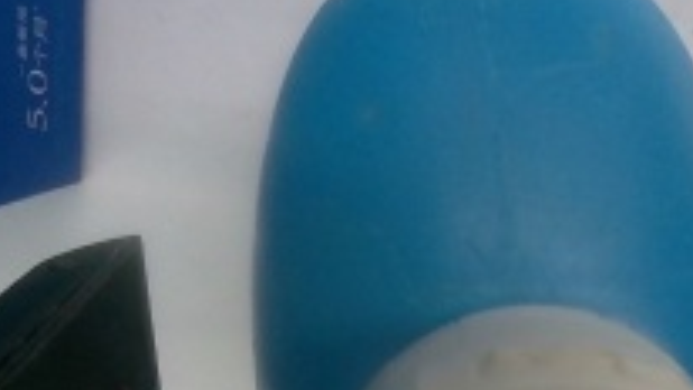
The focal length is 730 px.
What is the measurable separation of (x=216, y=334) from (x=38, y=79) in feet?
0.321

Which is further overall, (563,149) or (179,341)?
(179,341)

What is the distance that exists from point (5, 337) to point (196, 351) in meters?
0.186

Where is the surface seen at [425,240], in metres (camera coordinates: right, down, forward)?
(0.007, 0.004, 0.062)

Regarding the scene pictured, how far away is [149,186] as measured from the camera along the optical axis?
24.2cm

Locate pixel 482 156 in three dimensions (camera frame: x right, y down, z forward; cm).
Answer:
(1.2, -0.3, 6.4)

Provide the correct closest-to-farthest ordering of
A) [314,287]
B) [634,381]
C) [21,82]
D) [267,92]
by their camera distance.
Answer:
[634,381]
[314,287]
[21,82]
[267,92]

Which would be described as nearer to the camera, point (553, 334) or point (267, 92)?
point (553, 334)

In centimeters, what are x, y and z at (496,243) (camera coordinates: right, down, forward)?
(1.3, 0.4, 6.1)

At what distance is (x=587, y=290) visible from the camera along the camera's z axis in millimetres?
59

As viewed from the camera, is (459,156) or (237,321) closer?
(459,156)

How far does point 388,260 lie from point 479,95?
0.68 inches

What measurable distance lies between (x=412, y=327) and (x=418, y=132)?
18 mm

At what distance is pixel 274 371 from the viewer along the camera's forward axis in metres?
0.071

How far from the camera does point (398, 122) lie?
0.067 meters

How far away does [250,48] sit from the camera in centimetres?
23.1

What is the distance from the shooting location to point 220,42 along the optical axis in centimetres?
23.1

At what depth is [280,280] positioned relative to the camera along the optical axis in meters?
0.070

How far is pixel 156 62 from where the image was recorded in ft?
0.770

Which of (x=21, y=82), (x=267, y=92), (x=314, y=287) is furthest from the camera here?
(x=267, y=92)

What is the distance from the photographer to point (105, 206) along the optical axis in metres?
0.245
